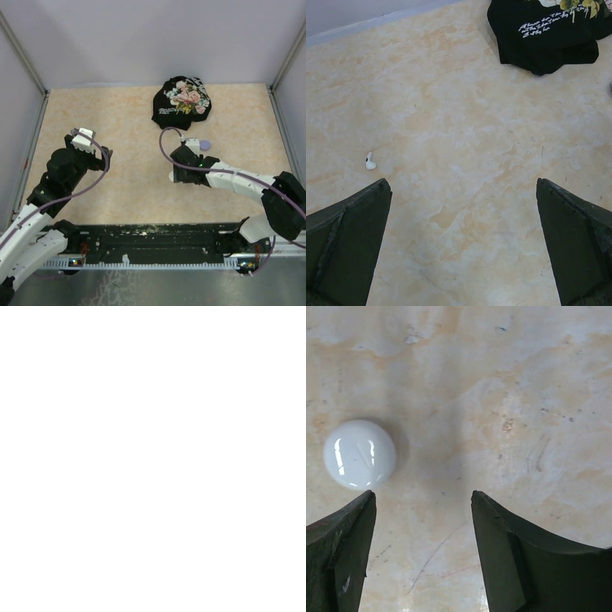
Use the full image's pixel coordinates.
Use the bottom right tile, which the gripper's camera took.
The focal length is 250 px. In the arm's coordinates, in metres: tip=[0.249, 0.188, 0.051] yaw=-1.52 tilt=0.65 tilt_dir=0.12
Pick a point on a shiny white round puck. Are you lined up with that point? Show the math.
Shiny white round puck: pixel (360, 454)
Where the gripper would land if lowered vertically: (429, 476)
Gap right in the image ≈ -0.049 m
Gap up in the image ≈ 0.018 m
Image right, in the arm's axes = (cos(yaw), sin(yaw)) = (cos(-1.52), sin(-1.52)) = (0.051, -0.999)
Image up, in the arm's axes = (-sin(yaw), cos(yaw)) = (0.999, 0.051)
Move = gap right · image right + gap up · image up = -0.049 · (0.051, -0.999) + 0.018 · (0.999, 0.051) = (0.015, 0.050) m
New position = tip + move = (0.249, 0.188) + (0.015, 0.050) = (0.264, 0.238) m
Length of the move = √(0.015² + 0.050²) = 0.052 m
Lined up (within 0.02 m)? 0.052 ≥ 0.02, so no
